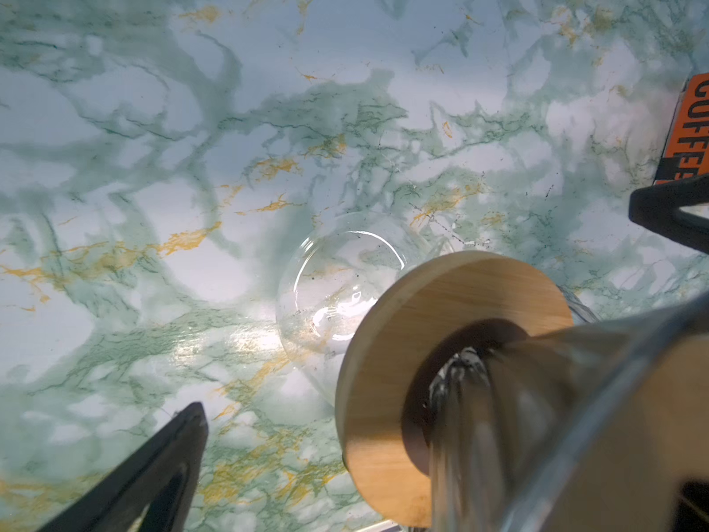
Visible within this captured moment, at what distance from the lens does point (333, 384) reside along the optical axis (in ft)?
0.771

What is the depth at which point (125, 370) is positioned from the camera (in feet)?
0.603

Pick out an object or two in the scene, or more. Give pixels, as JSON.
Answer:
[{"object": "coffee filter", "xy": [665, 404]}]

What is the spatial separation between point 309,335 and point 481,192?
0.562 ft

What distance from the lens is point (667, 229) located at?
128 millimetres

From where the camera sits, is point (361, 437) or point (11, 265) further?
point (11, 265)

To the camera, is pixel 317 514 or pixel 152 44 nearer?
pixel 152 44

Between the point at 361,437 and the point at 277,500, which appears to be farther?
the point at 277,500

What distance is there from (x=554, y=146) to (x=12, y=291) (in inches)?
15.04

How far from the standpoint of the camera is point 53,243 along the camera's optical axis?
15.7 centimetres

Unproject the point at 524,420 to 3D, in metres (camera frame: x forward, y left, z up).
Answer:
(0.071, -0.039, -0.033)

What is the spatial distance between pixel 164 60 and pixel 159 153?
0.046 m

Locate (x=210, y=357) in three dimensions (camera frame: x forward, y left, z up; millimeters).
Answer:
(199, 95, -56)

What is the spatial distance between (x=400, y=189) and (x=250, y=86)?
11.6cm

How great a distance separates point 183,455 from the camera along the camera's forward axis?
0.086 m

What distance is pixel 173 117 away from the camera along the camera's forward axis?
0.160 metres

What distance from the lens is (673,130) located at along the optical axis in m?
0.293

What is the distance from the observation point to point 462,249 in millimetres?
247
